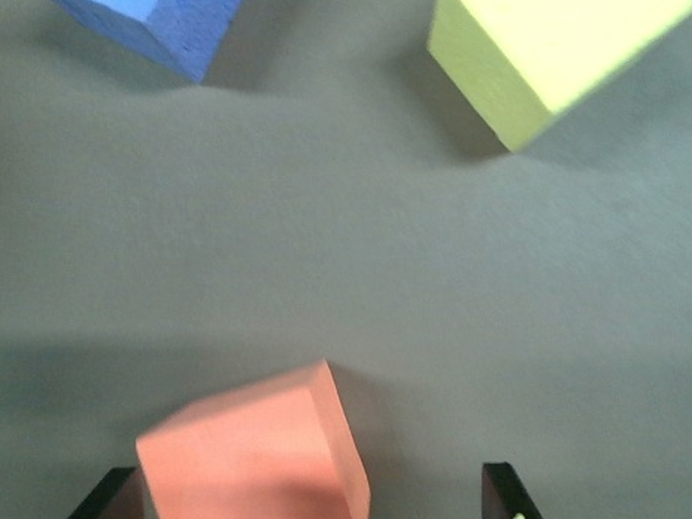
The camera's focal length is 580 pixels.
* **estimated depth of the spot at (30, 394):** 25.5 centimetres
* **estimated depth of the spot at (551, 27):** 18.3 centimetres
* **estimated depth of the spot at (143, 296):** 25.3 centimetres
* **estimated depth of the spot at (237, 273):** 25.1 centimetres
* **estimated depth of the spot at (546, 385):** 24.0 centimetres
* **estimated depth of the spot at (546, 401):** 24.0 centimetres
